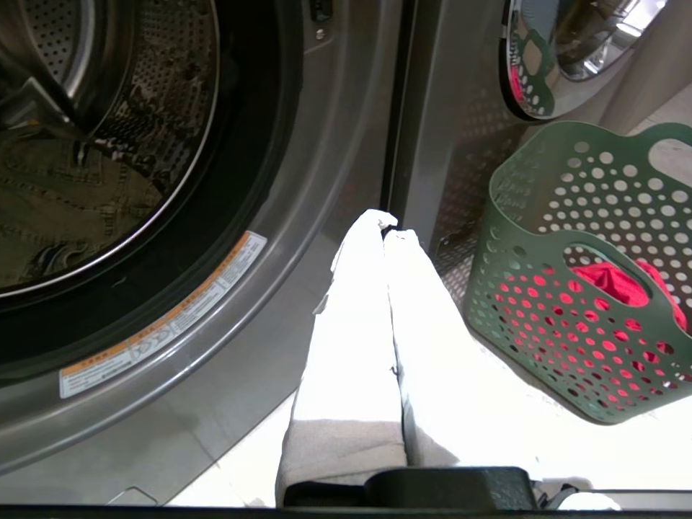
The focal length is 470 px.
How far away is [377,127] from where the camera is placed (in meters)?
0.495

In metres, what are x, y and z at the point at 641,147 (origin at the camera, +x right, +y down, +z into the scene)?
(0.428, -0.163, 0.684)

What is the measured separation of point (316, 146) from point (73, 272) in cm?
27.5

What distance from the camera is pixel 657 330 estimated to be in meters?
0.526

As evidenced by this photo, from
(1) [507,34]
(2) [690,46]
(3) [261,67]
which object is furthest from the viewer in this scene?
(2) [690,46]

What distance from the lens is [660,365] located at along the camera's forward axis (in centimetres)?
55.9

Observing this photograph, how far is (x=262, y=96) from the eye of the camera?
0.426 m

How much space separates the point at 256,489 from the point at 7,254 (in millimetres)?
446

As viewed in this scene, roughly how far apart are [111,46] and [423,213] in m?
0.550

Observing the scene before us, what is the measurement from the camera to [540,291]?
635mm

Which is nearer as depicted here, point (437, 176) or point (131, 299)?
point (131, 299)

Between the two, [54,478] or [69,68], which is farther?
[69,68]

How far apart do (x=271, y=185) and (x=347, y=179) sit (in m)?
0.089

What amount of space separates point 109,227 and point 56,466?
289 millimetres

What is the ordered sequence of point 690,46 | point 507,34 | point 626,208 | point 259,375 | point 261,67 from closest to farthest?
point 261,67 < point 507,34 < point 259,375 < point 626,208 < point 690,46

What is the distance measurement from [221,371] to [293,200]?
8.33 inches

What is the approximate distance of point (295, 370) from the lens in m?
0.700

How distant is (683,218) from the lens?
0.693m

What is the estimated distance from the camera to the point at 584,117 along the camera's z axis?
0.915m

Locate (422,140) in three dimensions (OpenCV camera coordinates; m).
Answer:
(0.096, -0.151, 0.597)

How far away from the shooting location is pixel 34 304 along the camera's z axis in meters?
0.427

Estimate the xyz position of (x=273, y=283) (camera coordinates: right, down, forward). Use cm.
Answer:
(-8.3, 2.7, 52.1)

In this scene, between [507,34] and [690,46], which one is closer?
[507,34]
